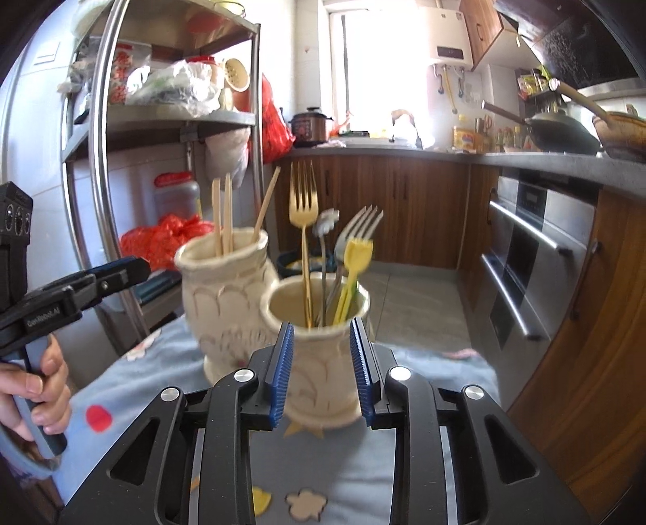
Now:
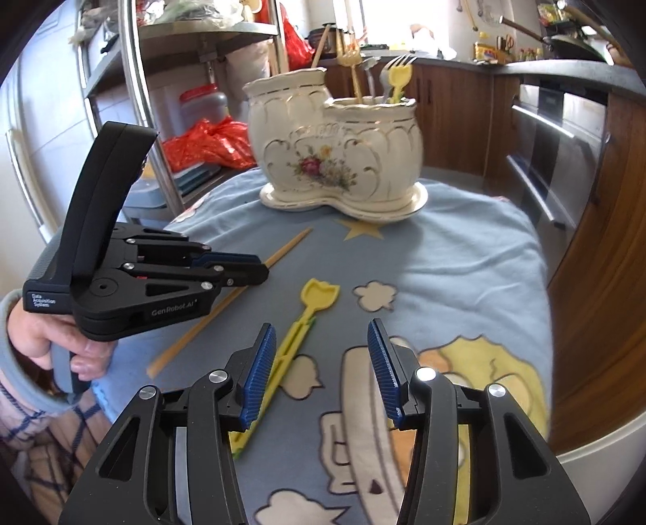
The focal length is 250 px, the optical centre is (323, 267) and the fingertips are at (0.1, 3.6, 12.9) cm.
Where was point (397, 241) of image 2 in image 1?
[337, 442]
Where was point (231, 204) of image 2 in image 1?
[177, 358]
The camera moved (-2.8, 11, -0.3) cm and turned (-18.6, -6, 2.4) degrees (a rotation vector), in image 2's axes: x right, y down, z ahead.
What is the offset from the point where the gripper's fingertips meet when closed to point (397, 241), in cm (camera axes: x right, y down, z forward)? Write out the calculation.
Match in image 1: (337, 442)
Lens distortion: too large to triangulate
Depth by eye ~ 21.7 cm
Right of the camera ~ 6.7 cm
Down from the camera ~ -2.3 cm
Offset = (right, down, depth) - fingertips = (6.7, -2.3, 21.7) - (0.1, 3.6, 12.9) = (6.6, -5.9, 8.8) cm
Would the fingertips close on that exact spot? no
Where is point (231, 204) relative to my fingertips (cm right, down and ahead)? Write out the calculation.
Match in image 1: (177, 358)
Lens distortion: too large to triangulate
Depth by eye ~ 29.9 cm
Right of the camera ~ -11.8 cm
Down from the camera ~ -8.1 cm
Offset = (right, down, depth) - fingertips = (-11.8, -8.1, 29.9) - (0.1, 3.6, 12.9) = (-11.9, -11.7, 17.0) cm
Would the fingertips close on that exact spot? no
